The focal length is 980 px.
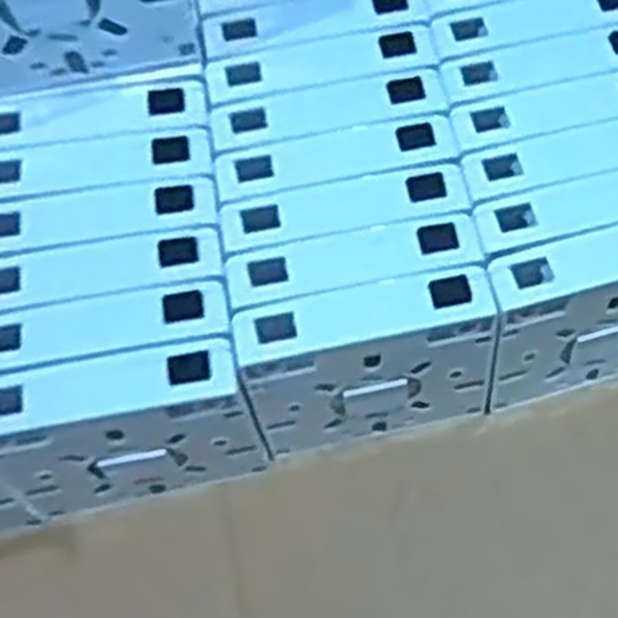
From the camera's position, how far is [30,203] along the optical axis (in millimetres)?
354

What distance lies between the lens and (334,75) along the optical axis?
36.7cm

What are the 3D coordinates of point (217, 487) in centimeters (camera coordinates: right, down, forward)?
(-3.4, 7.0, 38.3)

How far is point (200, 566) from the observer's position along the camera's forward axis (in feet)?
1.221

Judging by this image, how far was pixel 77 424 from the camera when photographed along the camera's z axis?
1.038 feet

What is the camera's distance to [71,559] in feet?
1.244

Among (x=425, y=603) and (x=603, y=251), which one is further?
(x=425, y=603)

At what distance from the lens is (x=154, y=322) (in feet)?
1.064

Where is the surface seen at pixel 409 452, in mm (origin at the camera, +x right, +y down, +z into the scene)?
(40, 57, 381)

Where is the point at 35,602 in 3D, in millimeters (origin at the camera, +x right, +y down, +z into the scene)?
(-101, 111, 377)

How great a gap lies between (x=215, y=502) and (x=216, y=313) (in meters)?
0.093

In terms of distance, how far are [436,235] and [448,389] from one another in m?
0.064

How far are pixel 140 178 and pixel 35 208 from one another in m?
0.037

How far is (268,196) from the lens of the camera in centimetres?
34.6

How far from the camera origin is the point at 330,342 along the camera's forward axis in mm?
320

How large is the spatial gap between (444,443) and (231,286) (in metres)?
0.111

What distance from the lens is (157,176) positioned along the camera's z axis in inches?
13.86

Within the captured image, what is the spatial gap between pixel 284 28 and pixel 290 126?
46 millimetres
